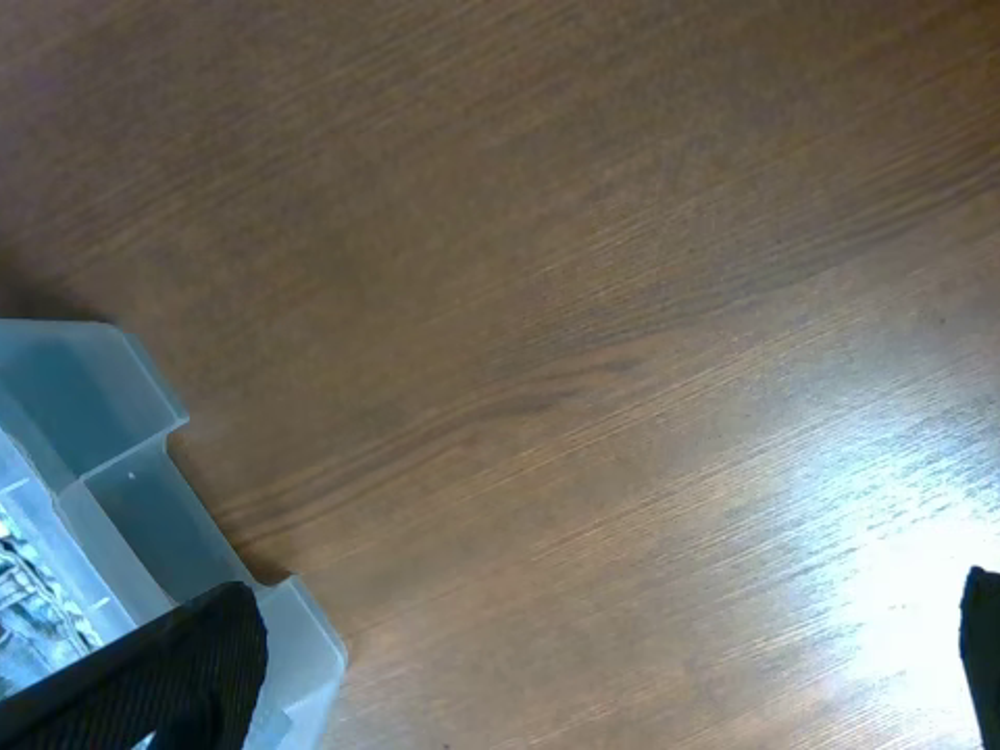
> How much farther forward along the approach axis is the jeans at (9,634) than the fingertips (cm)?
Estimated 13.6 cm.
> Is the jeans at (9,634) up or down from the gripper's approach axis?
The gripper should go down.
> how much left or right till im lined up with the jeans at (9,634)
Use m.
It comes to 0.241 m to the left.
